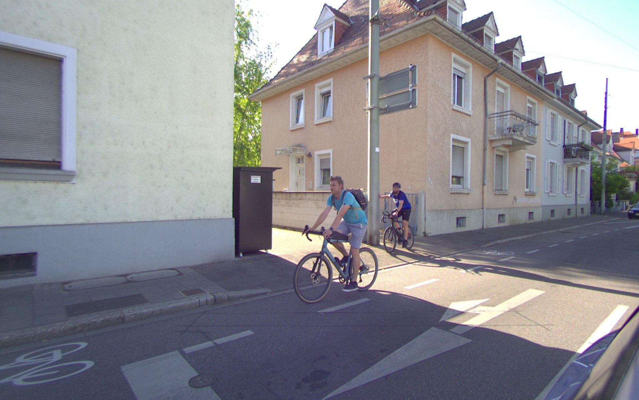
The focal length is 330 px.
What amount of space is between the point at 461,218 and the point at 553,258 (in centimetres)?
583

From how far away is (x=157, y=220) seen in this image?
6168mm

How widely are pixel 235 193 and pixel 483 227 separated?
39.2 feet

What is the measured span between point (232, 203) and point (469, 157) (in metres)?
11.1

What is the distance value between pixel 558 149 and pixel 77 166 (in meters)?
26.1

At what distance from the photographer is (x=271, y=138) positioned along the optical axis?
20056 millimetres

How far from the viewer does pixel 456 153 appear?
13857 mm

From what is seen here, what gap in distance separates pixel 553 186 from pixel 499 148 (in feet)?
28.8

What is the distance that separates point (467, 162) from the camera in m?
14.3

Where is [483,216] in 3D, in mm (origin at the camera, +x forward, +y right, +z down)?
(15013, 7335, 718)

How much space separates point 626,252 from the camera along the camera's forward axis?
9.36 meters

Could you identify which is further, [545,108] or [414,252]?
[545,108]

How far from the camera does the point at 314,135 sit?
16935mm

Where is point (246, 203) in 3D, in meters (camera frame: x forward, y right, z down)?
(7.43, -1.62, 0.08)

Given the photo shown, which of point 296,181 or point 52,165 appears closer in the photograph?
point 52,165

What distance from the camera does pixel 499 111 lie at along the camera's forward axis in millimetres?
15112

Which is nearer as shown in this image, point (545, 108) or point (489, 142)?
point (489, 142)

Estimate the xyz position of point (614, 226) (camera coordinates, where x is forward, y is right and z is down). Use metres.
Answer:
(17.80, 15.61, 1.35)

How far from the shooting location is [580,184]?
25.9m

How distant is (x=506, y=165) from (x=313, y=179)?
986 centimetres

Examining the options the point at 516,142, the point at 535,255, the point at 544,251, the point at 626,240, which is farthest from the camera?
the point at 516,142

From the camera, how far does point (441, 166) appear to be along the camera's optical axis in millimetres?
12770

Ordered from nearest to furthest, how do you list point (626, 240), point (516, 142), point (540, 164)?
1. point (626, 240)
2. point (516, 142)
3. point (540, 164)
